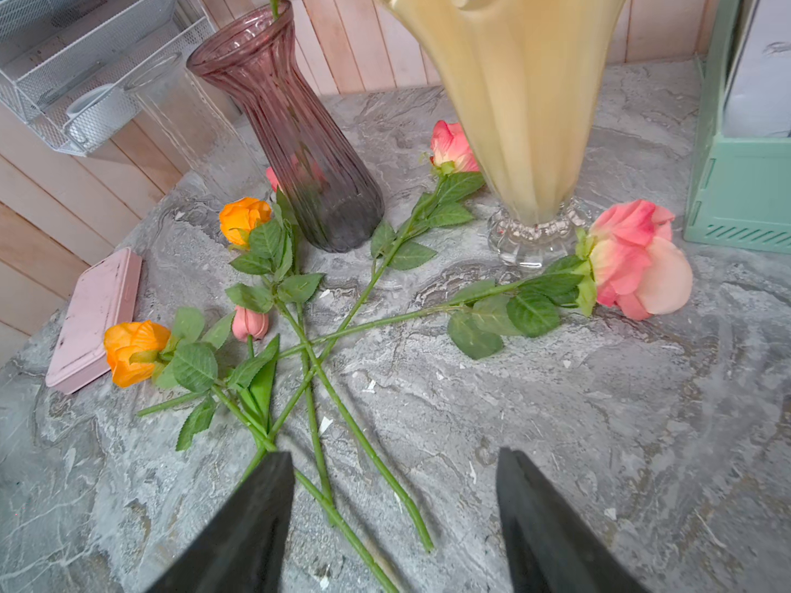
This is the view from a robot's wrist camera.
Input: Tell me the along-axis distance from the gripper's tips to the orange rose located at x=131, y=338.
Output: Roughly 24.5 cm
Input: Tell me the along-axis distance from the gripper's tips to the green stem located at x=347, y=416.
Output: Roughly 14.6 cm
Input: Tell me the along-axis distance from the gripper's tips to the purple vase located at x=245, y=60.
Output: Roughly 25.3 cm
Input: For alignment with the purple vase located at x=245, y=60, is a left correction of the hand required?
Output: Yes
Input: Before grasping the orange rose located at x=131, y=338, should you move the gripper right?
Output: No
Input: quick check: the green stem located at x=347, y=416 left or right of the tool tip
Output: Left
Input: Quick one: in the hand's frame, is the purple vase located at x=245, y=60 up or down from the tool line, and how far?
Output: 8.9 cm up
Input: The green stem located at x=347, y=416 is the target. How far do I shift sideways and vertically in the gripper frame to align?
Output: 4.2 cm left, 14.6 cm down
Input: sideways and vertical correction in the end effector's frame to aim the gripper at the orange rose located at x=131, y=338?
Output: 28.0 cm left, 15.3 cm down
